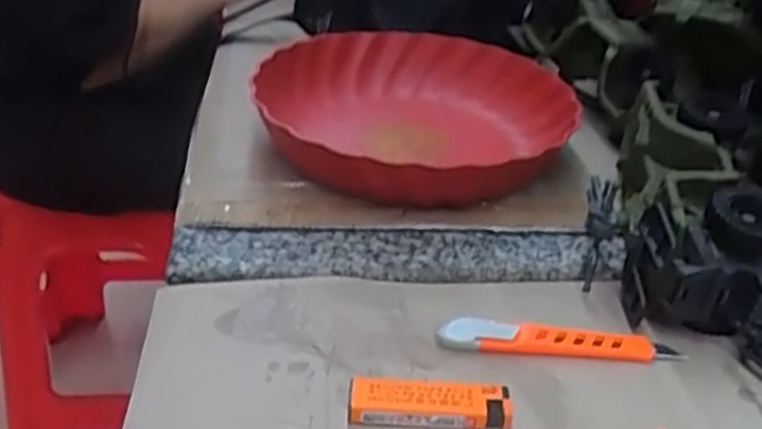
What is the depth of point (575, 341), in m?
0.438
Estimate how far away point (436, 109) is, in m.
0.578
